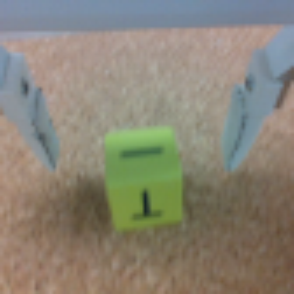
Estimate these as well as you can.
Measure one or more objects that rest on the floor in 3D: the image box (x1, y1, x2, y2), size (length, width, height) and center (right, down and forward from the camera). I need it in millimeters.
yellow-green block: [105, 126, 182, 231], [34, 34, 36], [-2, 16, 183] mm

